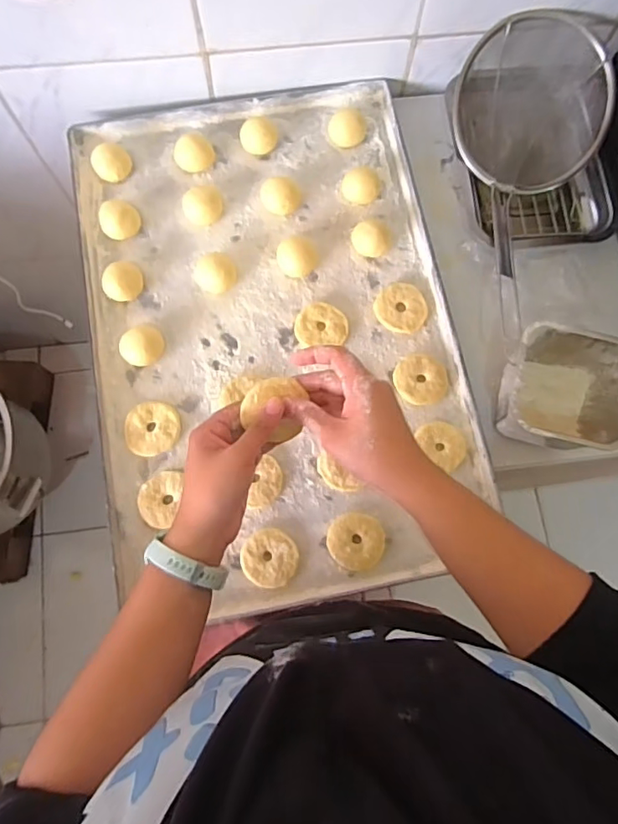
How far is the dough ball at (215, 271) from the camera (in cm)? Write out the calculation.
Edges: (193, 274), (237, 275)
Physical span ~ 5.1 cm
Span in pixels = sqrt((237 - 193)**2 + (275 - 274)**2) = 44 px
Focal length ~ 530 px
Depth = focal length * physical span / span in pixels = 530 * 5.1 / 44 = 61.4 cm
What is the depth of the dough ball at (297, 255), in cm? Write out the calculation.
Edges: (297, 236), (297, 279)
Physical span ~ 5.3 cm
Span in pixels = 279 - 236 = 43 px
Depth = focal length * physical span / span in pixels = 530 * 5.3 / 43 = 65.3 cm
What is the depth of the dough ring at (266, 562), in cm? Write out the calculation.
Edges: (269, 527), (269, 590)
Physical span ~ 6.6 cm
Span in pixels = 590 - 527 = 63 px
Depth = focal length * physical span / span in pixels = 530 * 6.6 / 63 = 55.5 cm
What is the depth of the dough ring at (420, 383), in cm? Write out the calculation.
Edges: (392, 380), (448, 380)
Physical span ~ 6.5 cm
Span in pixels = 448 - 392 = 56 px
Depth = focal length * physical span / span in pixels = 530 * 6.5 / 56 = 61.5 cm
